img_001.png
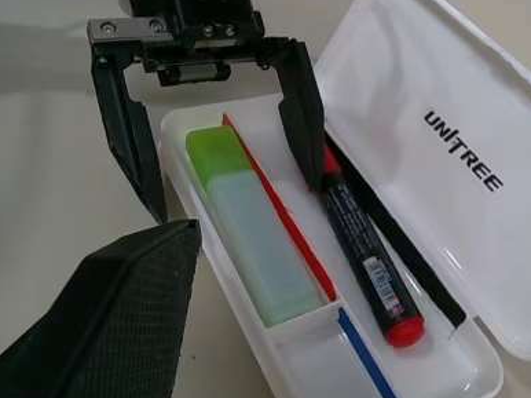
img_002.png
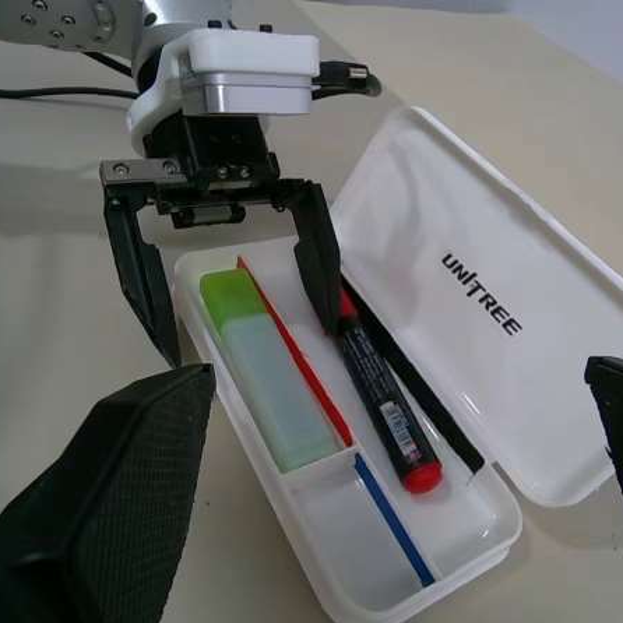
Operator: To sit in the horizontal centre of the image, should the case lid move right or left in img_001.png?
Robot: left
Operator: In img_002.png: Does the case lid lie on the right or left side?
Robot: right
